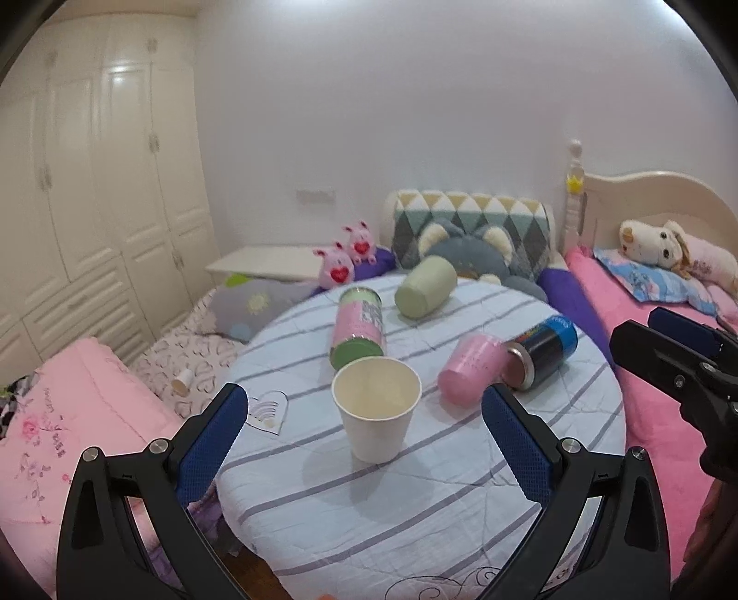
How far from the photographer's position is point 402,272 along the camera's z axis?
3.588 ft

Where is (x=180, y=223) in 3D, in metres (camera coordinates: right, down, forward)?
(-1.259, -0.551, 1.614)

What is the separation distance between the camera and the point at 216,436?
0.079m

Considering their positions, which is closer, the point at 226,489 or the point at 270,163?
the point at 226,489

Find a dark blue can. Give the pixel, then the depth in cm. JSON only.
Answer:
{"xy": [544, 350], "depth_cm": 27.8}

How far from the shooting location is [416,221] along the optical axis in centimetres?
113.2

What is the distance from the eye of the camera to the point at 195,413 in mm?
809

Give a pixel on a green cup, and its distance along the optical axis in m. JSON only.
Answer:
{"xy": [426, 286], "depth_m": 0.441}

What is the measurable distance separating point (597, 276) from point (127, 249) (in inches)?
94.19

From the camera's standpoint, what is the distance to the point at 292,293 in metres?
1.166

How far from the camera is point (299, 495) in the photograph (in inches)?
8.28

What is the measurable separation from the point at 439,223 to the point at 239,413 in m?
1.066

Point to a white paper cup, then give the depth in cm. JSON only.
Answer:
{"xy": [376, 408], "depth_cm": 24.9}

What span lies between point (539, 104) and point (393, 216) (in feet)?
2.881

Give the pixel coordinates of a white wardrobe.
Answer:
(92, 207)

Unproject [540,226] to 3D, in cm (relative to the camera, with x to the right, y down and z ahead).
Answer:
(70.9, -30.8, 94.6)

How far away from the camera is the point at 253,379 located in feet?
1.162

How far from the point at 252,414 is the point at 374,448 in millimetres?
160

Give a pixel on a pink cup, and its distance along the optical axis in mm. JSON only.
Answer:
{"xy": [468, 369], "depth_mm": 276}

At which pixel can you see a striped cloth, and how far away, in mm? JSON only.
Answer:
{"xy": [415, 498], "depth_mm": 204}

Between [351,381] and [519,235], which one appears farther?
[519,235]

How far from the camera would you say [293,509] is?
0.647 feet

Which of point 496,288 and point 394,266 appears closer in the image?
point 496,288
